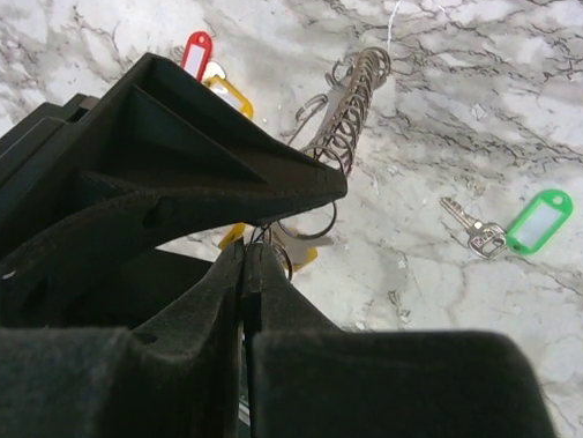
Should I tell a person facing the camera to turn to their left from the green-tagged key at pixel (550, 208) to find the red-tagged key at pixel (199, 46)?
no

From the viewpoint of someone facing the lens, which side is the green-tagged key at pixel (550, 208) on when compared to the red-tagged key at pixel (199, 46), right or left?
left

